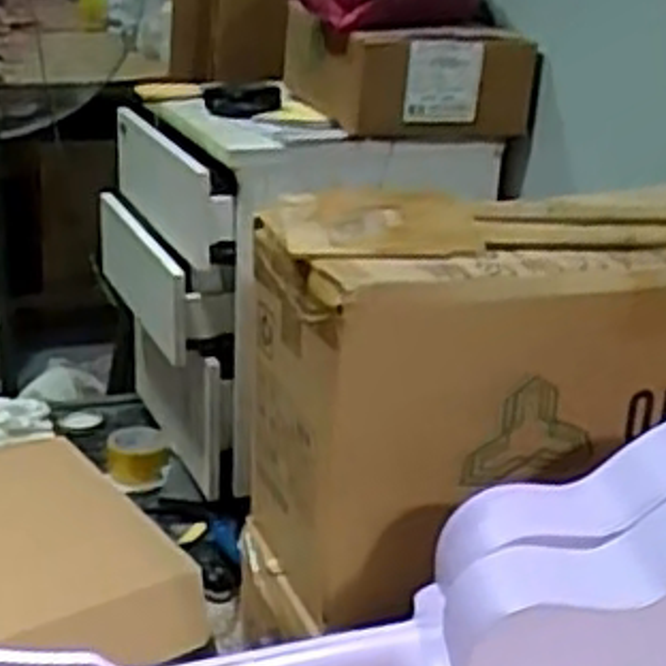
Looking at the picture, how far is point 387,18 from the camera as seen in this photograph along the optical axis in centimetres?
142.7

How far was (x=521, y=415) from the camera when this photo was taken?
35.36 inches

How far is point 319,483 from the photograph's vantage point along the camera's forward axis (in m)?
0.905

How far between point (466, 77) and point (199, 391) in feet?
1.807

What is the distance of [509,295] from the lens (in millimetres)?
865

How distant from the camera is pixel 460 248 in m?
0.901

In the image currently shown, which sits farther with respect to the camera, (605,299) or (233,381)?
(233,381)

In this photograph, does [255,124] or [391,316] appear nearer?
[391,316]

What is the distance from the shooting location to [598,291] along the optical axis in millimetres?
890

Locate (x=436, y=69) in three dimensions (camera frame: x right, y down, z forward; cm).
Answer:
(12.4, -31.6, 144.5)

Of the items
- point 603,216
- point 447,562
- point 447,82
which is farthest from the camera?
point 447,82

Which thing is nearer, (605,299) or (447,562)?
(447,562)

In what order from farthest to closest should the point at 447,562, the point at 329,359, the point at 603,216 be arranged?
the point at 603,216, the point at 329,359, the point at 447,562

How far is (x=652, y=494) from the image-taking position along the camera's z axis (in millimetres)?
773

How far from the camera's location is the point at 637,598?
2.320 ft

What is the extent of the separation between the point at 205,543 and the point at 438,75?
26.83 inches

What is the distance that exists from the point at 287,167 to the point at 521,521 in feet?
2.532

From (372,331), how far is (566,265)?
0.160 meters

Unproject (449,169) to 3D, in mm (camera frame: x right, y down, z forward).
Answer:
(149, -209, 1534)

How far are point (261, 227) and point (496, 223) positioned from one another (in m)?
0.193

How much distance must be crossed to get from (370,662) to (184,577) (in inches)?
20.12

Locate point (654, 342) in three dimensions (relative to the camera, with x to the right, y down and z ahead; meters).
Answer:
(0.247, 0.008, 0.918)

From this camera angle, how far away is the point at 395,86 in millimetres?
1467
